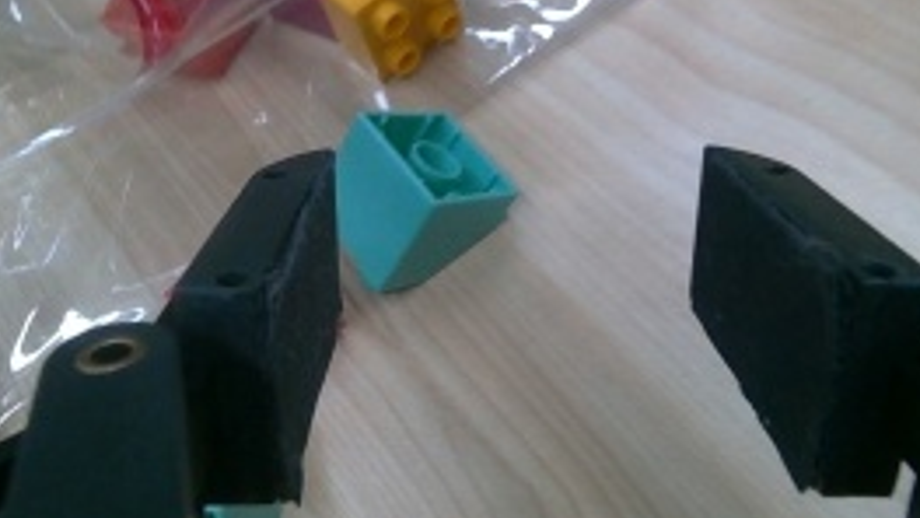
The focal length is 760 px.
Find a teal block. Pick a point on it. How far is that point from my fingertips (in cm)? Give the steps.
Where the fingertips would meet: pixel (513, 195), depth ≈ 11.2 cm
Teal block: pixel (425, 194), depth ≈ 16.4 cm
Forward = object depth − fingertip depth = 16.4 − 11.2 = 5.2 cm
Right of the fingertips ≈ -1.5 cm
Down from the fingertips ≈ 0.3 cm
Distance = √(forward² + right² + down²) = √(5.2² + (-1.5)² + 0.3²) = 5.4 cm
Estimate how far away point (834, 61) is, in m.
0.200
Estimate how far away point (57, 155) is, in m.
0.223
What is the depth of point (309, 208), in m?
0.088
